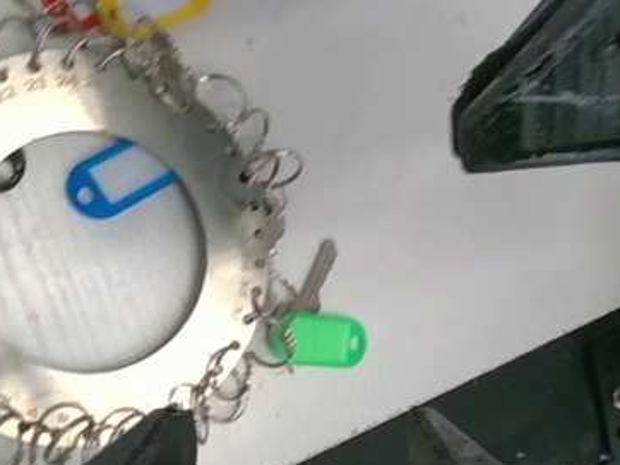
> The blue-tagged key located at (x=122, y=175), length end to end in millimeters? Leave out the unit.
35
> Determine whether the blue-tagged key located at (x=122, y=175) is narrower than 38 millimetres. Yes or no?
yes
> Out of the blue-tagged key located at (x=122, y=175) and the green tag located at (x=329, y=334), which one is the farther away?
green tag
